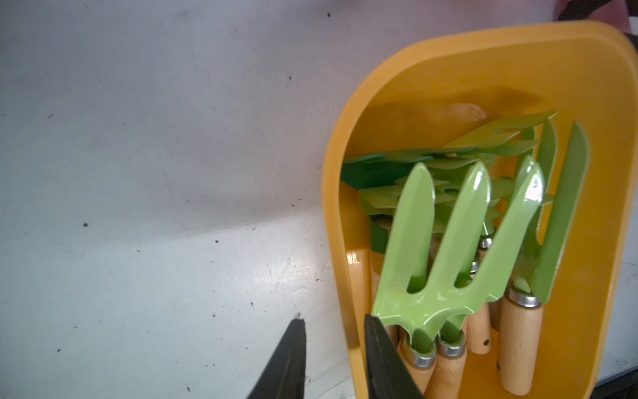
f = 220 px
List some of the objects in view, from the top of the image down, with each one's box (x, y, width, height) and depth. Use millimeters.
green garden trowel: [497, 124, 92, 271], 139 mm
green garden fork: [372, 156, 172, 238], 119 mm

